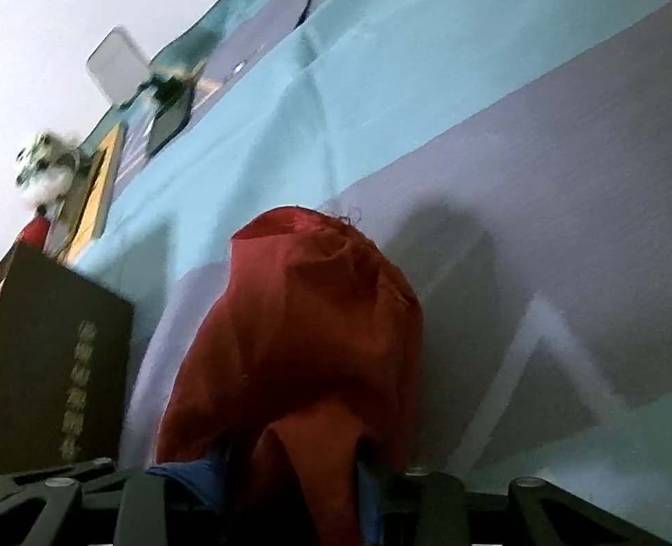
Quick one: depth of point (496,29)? roughly 26.1 centimeters
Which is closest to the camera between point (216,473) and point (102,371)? point (216,473)
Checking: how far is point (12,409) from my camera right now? roughly 25.3 centimeters
